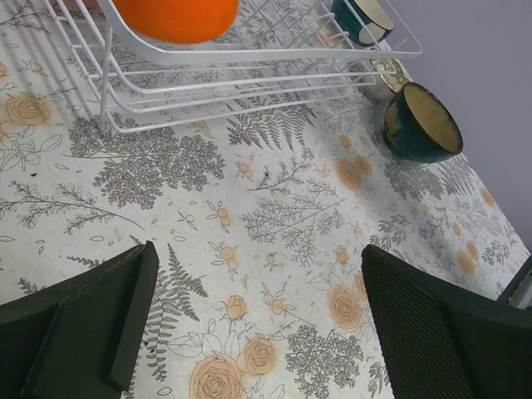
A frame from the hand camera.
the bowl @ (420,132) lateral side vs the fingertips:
Right.
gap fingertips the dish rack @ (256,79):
320 mm.
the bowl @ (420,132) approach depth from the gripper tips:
287 mm.
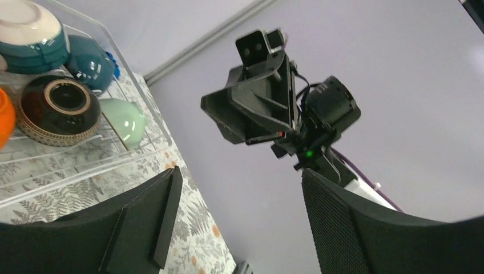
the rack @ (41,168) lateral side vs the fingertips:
Left.
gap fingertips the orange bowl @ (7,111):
314 mm.
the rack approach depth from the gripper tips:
122 mm.
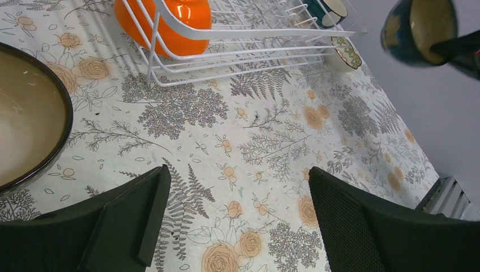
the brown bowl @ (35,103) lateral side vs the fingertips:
Left.
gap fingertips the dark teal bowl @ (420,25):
394 mm.
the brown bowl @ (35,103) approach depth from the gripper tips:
53 mm.
